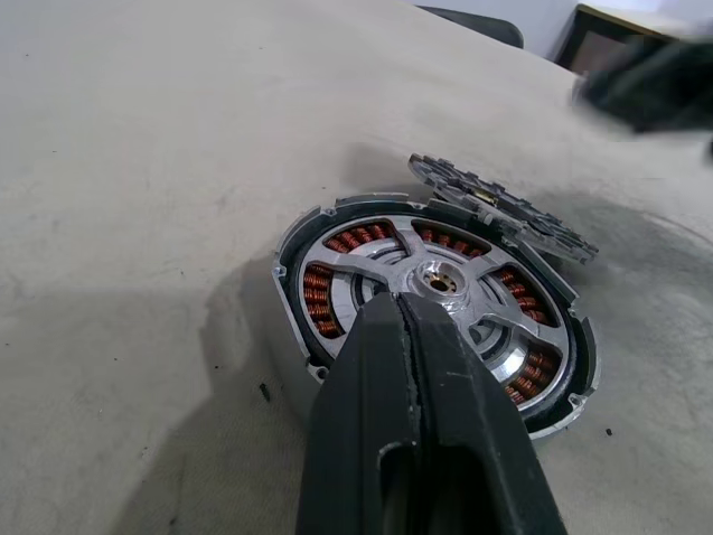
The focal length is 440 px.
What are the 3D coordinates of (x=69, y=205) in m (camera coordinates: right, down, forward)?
(-0.116, -0.025, 0.177)

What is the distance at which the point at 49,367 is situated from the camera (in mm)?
124

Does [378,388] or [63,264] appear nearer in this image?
[378,388]

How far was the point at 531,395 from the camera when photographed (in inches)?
4.77

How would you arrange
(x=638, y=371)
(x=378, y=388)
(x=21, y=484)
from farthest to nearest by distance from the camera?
(x=638, y=371), (x=21, y=484), (x=378, y=388)

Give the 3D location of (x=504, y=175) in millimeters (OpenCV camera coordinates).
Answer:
(95, -60, 284)

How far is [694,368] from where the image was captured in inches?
7.40

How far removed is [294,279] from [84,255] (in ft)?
0.277

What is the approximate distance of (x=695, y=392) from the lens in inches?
6.96

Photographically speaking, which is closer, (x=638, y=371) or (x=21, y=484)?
(x=21, y=484)

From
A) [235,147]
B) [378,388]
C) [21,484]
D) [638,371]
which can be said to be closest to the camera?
[378,388]

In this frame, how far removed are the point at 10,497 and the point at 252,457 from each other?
0.053 meters

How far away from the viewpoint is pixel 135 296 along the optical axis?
0.150 meters

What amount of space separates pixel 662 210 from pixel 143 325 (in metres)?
0.331

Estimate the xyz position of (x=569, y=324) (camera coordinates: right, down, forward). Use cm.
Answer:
(7.1, 1.9, 14.5)

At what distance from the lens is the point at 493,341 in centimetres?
13.1

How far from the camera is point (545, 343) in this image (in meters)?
0.134

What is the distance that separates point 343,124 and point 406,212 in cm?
13.9

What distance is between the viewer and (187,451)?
0.113 metres

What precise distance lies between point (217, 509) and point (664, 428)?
155mm

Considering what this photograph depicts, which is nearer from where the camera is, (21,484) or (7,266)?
(21,484)

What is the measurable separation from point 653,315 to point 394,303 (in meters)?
0.182

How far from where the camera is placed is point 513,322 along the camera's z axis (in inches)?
5.31
